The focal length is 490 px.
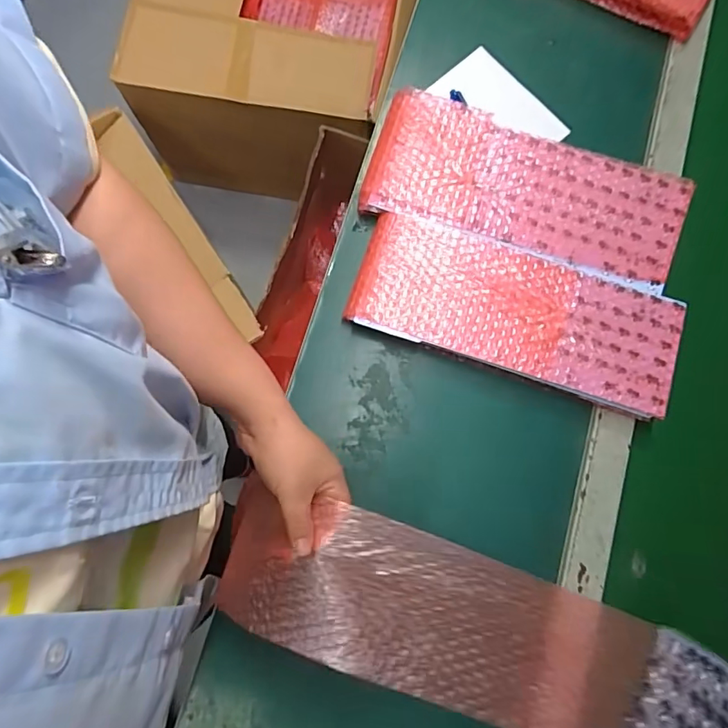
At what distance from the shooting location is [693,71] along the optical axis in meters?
0.58

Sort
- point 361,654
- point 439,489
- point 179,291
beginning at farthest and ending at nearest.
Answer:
point 439,489
point 361,654
point 179,291

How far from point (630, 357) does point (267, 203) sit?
1.10 metres

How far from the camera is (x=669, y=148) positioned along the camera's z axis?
1.841 ft

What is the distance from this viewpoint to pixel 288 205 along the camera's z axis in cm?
134.3

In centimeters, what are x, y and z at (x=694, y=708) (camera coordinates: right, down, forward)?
(22.0, 22.9, 32.8)

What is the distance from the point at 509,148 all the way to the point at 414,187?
0.346 ft

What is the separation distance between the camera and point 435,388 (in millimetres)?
524

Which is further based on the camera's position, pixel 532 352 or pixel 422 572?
pixel 532 352

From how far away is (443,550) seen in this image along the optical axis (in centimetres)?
41.3

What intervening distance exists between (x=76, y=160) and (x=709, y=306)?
1.63m

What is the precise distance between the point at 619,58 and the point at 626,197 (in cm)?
20.9

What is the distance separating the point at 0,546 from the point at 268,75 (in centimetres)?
114.8

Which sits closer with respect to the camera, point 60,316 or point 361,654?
point 60,316

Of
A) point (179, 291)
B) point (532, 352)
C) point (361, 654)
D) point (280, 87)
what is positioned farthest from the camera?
point (280, 87)

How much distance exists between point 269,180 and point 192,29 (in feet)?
1.15

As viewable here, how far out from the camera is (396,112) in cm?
51.3

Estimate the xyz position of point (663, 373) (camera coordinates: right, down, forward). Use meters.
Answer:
(0.291, 0.009, 0.479)

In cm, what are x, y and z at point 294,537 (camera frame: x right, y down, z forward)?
(-5.6, 14.0, 39.8)

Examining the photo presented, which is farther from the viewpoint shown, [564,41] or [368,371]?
[564,41]

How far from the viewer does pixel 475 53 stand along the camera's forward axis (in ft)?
1.85

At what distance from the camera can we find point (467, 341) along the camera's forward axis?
1.558 feet

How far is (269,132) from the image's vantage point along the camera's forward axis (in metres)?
1.06
